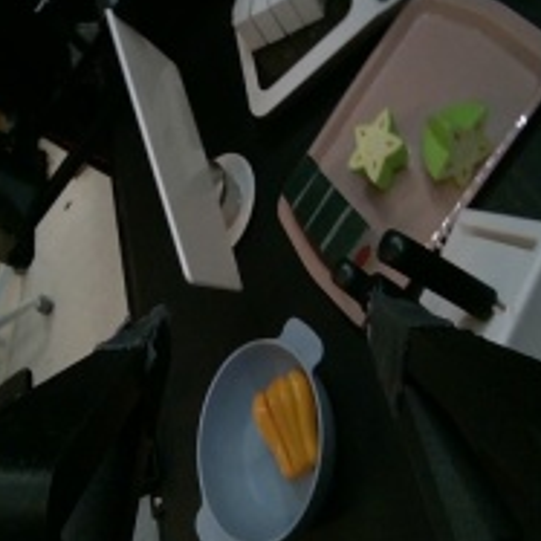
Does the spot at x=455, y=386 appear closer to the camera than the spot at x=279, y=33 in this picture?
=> yes
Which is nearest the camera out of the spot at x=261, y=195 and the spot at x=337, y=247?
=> spot at x=337, y=247
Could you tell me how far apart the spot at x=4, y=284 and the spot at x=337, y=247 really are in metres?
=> 2.559
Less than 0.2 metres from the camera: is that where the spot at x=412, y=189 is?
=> no
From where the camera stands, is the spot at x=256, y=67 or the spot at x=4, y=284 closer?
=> spot at x=256, y=67
